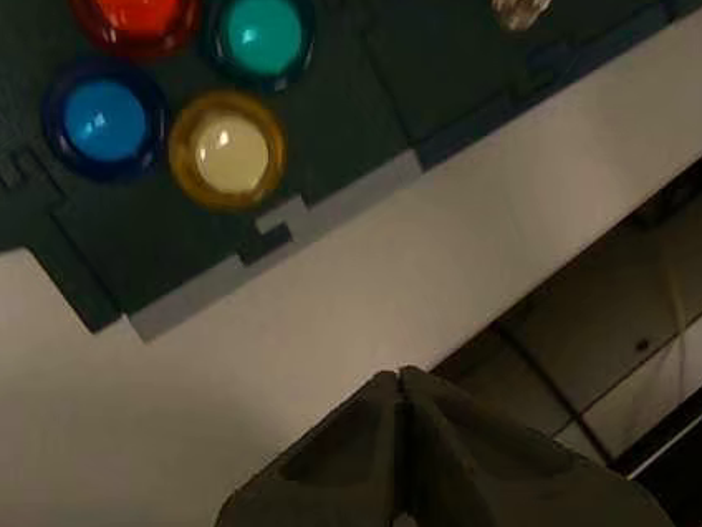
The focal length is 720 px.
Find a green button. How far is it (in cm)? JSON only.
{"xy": [264, 29], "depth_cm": 18.3}
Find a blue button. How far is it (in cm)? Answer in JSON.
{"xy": [103, 111], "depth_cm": 17.9}
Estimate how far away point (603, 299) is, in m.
0.477
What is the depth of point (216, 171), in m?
0.192
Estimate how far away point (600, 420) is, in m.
0.492
